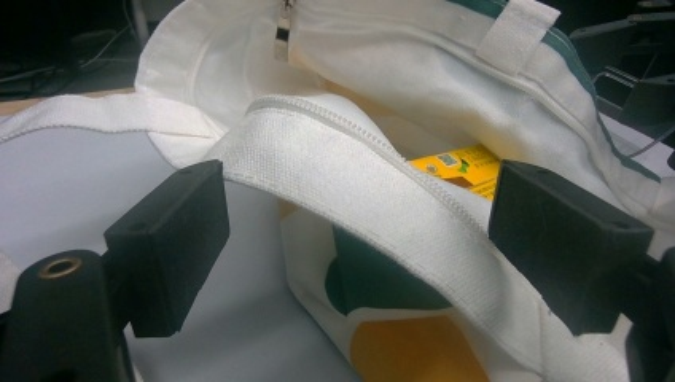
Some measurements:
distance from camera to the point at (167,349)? 19.0 cm
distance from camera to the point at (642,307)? 6.5 cm
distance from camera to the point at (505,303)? 10.6 cm
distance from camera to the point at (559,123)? 17.9 cm
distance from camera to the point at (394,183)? 10.3 cm
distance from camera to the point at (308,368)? 19.7 cm
